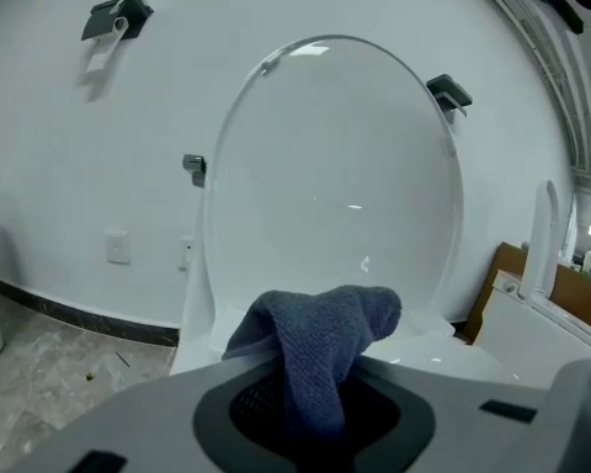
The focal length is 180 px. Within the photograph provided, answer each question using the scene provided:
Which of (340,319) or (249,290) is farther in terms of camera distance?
(249,290)

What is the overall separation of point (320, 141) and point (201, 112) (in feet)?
1.35

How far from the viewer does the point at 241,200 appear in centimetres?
17.8

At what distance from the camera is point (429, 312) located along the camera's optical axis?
22.4 centimetres

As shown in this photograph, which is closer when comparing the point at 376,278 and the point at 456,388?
the point at 456,388

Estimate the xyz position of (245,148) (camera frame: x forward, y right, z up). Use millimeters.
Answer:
(177, -49, 87)

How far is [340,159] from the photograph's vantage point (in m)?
0.21

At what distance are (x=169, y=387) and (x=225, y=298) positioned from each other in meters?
0.12

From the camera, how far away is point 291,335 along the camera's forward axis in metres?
0.07

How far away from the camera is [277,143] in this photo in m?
0.18

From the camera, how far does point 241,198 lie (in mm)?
178

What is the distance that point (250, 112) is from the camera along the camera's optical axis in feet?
0.58

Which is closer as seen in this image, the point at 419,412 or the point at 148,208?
the point at 419,412

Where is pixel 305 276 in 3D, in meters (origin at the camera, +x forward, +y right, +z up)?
(0.196, 0.011, -0.043)

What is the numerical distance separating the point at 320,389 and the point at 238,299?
13.5cm

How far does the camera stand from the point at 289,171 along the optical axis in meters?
0.19

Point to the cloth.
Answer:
(328, 320)

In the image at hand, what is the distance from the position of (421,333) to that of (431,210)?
0.17 metres
